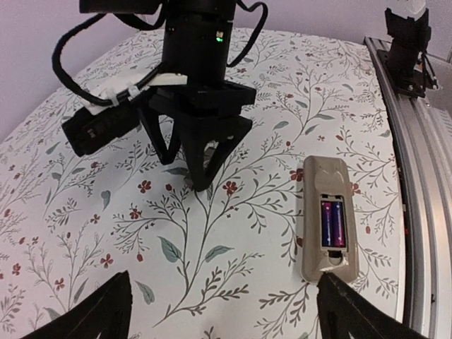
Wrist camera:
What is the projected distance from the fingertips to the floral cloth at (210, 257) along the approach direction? ~8.5 cm
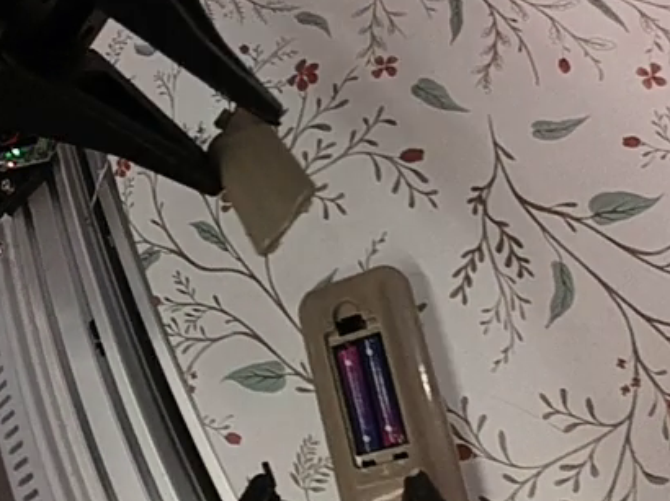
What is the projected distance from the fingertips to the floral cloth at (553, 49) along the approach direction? ~19.1 cm
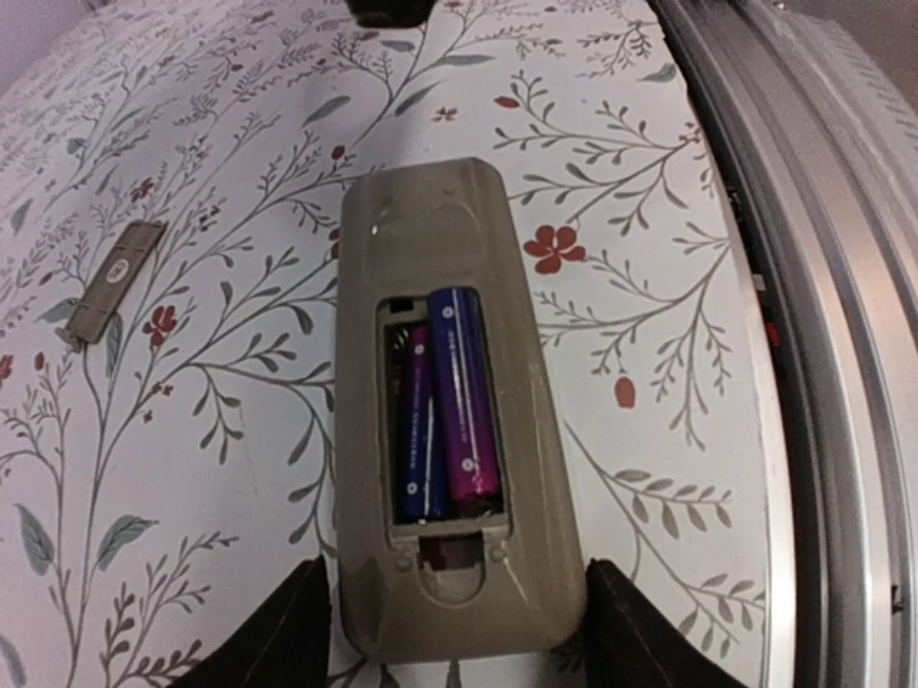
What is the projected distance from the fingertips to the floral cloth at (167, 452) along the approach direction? ~3.4 cm
